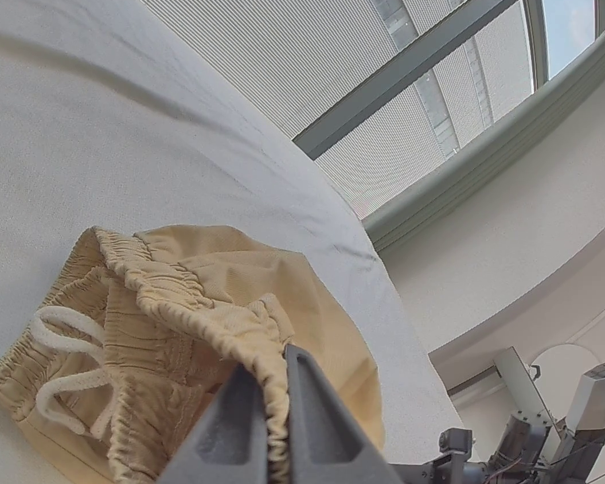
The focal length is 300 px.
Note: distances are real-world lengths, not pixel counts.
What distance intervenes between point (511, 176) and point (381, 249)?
1069 mm

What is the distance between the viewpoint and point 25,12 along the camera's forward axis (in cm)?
21.9

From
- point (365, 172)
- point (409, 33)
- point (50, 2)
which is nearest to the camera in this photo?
point (50, 2)

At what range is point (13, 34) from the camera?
0.636 ft

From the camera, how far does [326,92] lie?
4.329ft

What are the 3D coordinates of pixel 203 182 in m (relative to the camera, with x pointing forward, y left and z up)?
(0.428, 0.149, 0.089)

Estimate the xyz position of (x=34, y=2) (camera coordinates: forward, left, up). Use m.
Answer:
(0.239, 0.394, 0.342)

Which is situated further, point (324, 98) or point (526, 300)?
point (526, 300)

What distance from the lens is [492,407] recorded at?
2075 mm

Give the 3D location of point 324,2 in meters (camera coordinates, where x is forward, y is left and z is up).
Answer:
(0.973, -0.113, 0.961)

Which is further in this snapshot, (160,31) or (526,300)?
(526,300)

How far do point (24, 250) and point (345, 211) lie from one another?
126.0 cm

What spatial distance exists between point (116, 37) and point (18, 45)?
0.270 meters

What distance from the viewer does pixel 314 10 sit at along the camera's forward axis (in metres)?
0.987

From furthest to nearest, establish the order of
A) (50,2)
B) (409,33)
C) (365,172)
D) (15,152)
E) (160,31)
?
1. (365,172)
2. (409,33)
3. (160,31)
4. (50,2)
5. (15,152)

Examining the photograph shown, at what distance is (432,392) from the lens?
2.750 feet

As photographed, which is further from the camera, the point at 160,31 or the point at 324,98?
the point at 324,98

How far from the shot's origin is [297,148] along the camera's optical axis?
51.31 inches

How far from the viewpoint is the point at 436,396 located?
846 millimetres

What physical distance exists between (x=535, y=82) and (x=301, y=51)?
170.7 centimetres

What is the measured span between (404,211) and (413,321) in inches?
29.82

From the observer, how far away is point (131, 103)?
0.358 meters

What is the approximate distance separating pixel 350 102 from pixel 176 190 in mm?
1235
